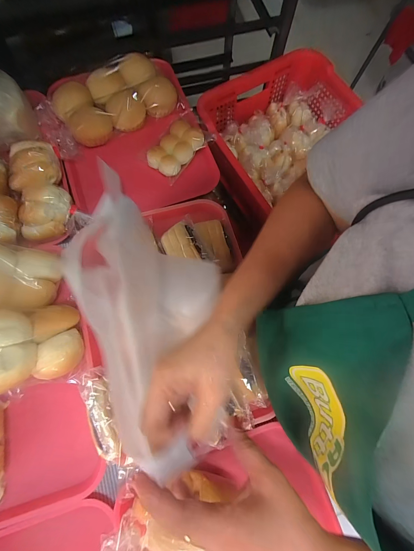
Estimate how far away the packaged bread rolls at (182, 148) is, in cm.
55.9
